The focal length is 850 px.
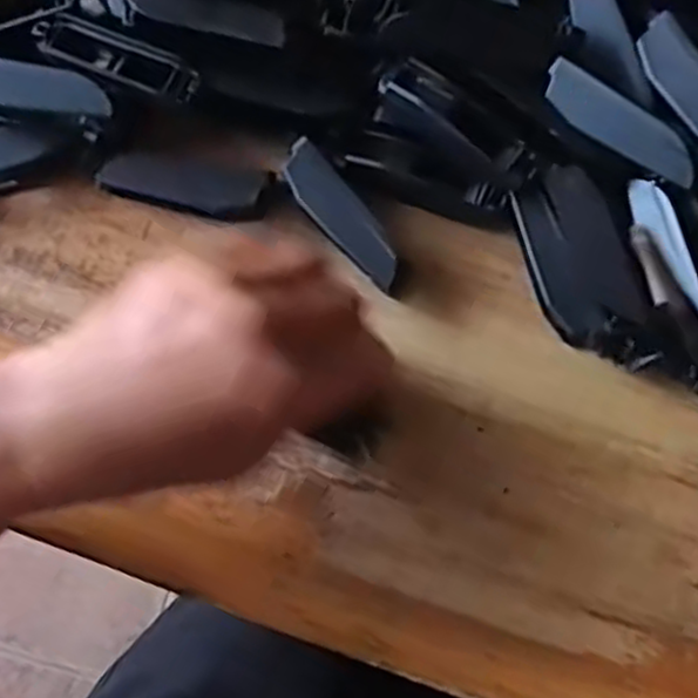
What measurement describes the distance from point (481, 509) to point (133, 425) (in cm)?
13.8

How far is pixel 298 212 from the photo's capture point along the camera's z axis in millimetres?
343

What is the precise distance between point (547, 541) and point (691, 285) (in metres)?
0.107

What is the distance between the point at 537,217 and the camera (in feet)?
1.082

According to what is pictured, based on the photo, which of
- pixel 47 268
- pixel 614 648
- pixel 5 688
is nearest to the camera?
pixel 614 648

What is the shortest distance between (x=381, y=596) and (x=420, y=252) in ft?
0.446

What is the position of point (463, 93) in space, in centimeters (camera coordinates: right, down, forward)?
(4.4, -9.8, 32.8)

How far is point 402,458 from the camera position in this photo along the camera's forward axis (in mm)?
325

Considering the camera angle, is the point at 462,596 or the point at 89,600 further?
the point at 89,600

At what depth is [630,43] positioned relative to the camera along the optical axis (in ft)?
1.052

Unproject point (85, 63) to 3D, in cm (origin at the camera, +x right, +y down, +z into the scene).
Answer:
(-10.4, -11.2, 34.0)

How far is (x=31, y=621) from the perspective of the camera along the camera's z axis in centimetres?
103.3

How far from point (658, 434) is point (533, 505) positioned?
5.7cm

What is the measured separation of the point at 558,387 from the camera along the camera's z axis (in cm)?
33.4

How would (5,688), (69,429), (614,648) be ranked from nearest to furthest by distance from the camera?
(69,429) < (614,648) < (5,688)

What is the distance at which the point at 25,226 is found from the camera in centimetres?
35.3

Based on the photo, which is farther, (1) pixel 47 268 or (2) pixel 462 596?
(1) pixel 47 268

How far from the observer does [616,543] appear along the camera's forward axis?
0.316 metres

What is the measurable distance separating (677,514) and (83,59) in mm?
290

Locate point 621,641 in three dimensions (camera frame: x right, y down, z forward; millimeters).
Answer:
(100, 107, 307)

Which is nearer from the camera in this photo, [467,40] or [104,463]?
[104,463]

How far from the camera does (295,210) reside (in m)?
0.344

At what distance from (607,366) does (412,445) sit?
8.3 cm
